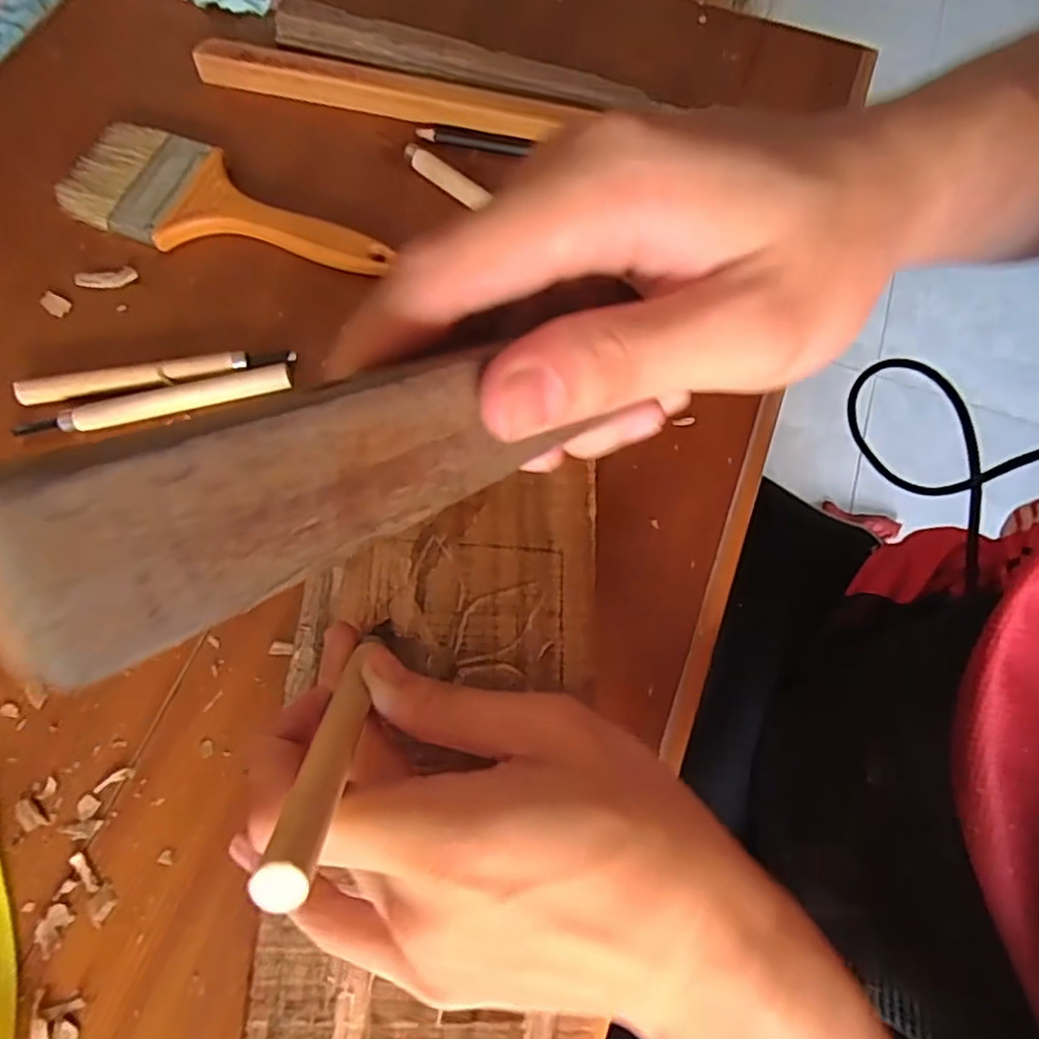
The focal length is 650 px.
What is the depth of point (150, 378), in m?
0.32
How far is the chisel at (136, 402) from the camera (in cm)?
31.7
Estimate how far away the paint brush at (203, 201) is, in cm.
35.6
